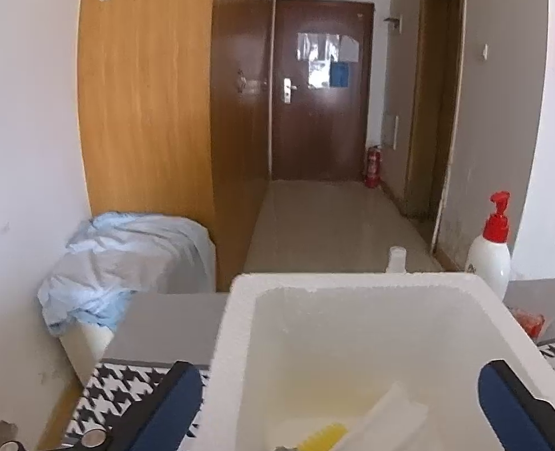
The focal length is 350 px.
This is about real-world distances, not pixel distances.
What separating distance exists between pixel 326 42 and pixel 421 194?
1918 mm

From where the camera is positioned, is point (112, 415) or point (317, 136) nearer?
point (112, 415)

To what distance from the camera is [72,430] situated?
27.7 cm

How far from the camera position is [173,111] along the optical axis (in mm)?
1249

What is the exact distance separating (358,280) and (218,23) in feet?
4.31

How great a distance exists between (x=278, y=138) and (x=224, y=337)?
369.8 cm

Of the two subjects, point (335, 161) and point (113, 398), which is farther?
point (335, 161)

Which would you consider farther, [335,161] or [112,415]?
[335,161]

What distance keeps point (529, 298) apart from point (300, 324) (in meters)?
0.44

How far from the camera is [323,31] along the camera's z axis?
328.1cm

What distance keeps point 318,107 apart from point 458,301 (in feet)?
11.94

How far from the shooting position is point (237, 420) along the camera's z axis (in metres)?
0.13

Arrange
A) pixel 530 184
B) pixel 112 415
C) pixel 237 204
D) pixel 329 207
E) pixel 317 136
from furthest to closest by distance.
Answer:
pixel 317 136, pixel 329 207, pixel 237 204, pixel 530 184, pixel 112 415

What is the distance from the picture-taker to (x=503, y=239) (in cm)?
30.9

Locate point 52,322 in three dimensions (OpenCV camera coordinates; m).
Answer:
(-0.758, 0.288, 0.959)

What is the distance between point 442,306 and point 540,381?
98 millimetres

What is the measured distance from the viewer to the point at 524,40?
107.3 centimetres

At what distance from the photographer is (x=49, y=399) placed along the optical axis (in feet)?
3.18

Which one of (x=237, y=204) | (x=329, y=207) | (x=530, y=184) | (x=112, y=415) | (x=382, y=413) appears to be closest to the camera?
(x=382, y=413)

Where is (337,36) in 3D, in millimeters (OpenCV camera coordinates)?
(547, -2008, 3288)

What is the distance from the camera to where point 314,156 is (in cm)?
378.9

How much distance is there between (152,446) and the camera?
0.07 m

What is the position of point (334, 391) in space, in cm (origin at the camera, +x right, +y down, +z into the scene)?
(4.2, 13.1, 25.2)
